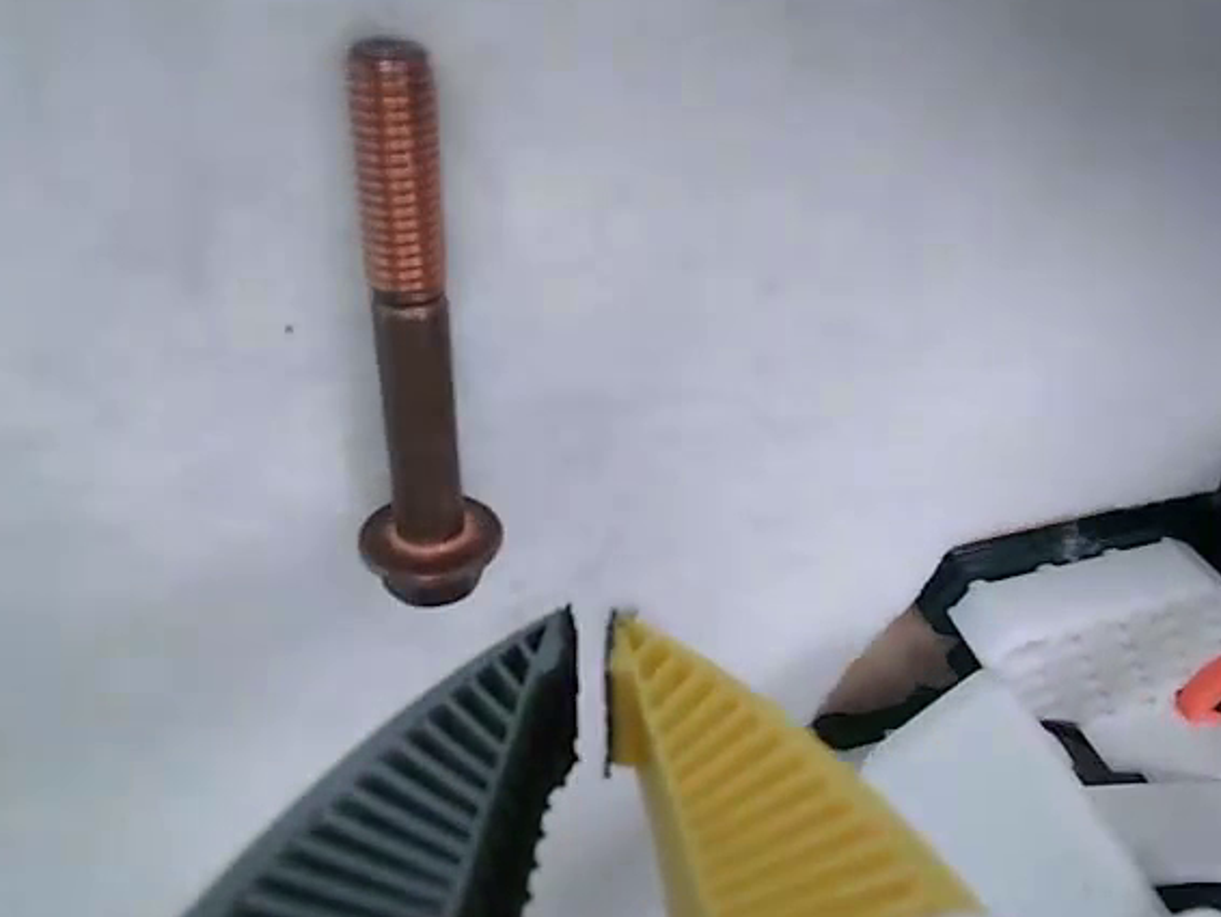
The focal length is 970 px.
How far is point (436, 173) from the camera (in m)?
0.121
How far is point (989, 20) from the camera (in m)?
0.137
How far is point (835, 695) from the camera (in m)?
0.221
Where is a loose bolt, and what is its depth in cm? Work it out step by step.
Location: (415, 335)
Edges: (416, 45), (432, 605)
Span in pixels = √((432 - 416)² + (605 - 45)²) = 560 px
Physical span ≈ 8.0 cm
Depth = focal length × physical span / span in pixels = 970 × 8.0 / 560 = 13.9 cm
